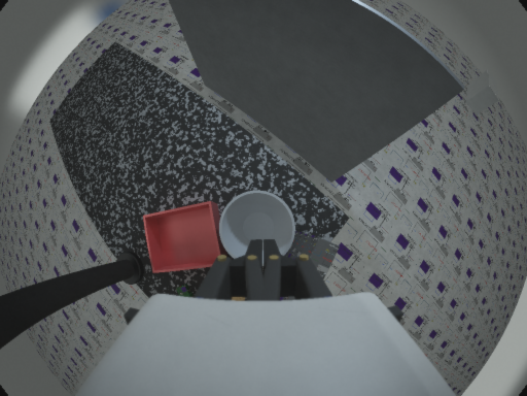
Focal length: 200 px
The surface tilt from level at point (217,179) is 0 deg.
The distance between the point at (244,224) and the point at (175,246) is 18 cm.
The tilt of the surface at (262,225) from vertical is 90 deg.
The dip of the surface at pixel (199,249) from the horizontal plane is 0 deg.
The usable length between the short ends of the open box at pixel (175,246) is 16 cm.
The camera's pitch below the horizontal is 83 deg.
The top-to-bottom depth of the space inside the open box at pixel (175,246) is 5 cm.
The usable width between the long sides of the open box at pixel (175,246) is 12 cm.
